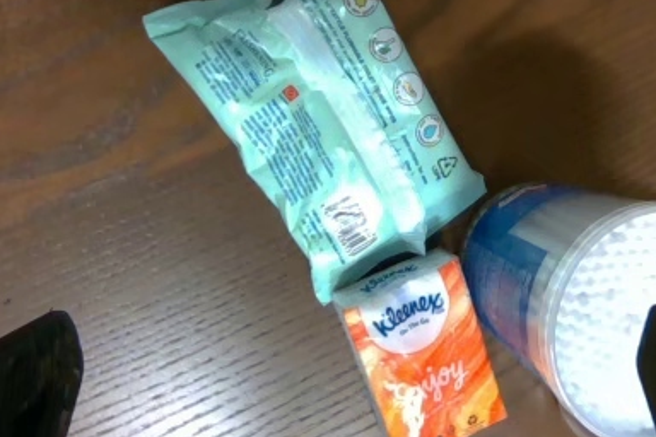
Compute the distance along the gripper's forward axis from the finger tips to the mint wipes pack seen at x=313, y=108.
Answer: 12.5 cm.
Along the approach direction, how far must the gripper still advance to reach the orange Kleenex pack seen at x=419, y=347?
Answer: 9.3 cm.
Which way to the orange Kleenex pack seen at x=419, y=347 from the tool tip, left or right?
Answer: Right.
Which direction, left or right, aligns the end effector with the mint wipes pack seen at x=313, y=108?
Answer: Left.
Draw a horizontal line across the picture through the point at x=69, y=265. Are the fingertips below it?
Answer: Yes.
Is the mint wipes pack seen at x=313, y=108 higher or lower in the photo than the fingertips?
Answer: Higher.
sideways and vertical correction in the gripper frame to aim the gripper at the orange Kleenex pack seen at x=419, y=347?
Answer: Right by 2.6 cm; down by 8.5 cm.
